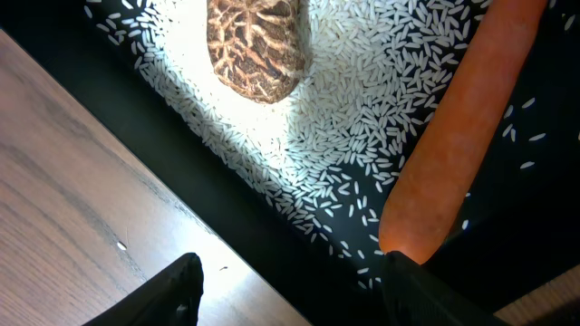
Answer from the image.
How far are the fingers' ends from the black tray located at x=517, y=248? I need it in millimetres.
114
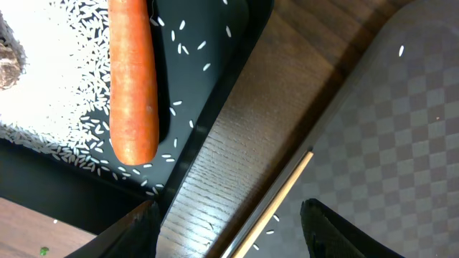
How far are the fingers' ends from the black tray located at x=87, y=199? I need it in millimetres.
123
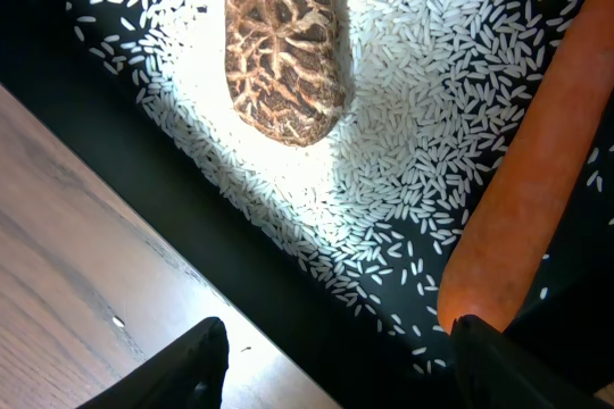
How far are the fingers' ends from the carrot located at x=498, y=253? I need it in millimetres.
69
